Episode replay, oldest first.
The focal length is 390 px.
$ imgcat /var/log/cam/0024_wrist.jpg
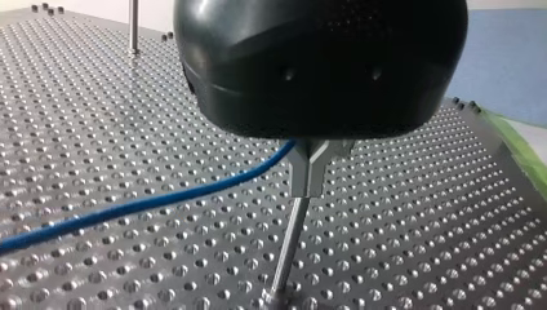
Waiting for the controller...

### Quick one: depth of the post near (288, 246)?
~211mm

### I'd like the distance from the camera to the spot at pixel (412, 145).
~486mm

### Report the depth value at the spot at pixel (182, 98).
~473mm

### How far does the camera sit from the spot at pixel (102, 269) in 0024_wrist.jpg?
~225mm

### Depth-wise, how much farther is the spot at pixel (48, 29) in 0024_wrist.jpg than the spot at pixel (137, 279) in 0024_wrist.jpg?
~389mm

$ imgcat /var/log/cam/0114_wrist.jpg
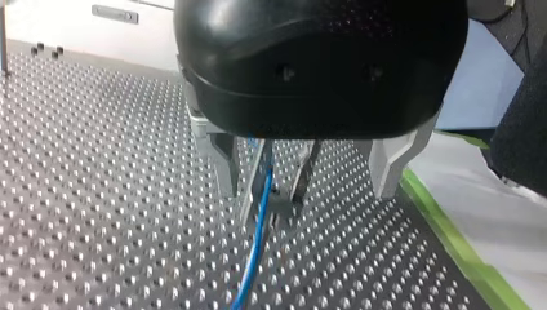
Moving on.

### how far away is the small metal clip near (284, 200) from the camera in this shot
~206mm

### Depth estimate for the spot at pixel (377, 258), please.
~391mm

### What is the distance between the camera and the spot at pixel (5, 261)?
~274mm

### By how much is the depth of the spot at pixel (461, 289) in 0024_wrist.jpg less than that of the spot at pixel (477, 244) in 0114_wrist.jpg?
201mm

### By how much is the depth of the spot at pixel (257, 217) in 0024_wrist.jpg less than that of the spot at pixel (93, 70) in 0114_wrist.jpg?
328mm

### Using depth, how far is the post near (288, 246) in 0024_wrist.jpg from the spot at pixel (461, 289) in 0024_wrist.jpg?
~139mm

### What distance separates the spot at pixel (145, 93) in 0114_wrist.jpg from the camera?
~599mm

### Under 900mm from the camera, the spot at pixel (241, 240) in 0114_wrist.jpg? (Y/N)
Y

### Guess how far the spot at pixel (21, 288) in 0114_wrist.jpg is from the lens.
~262mm

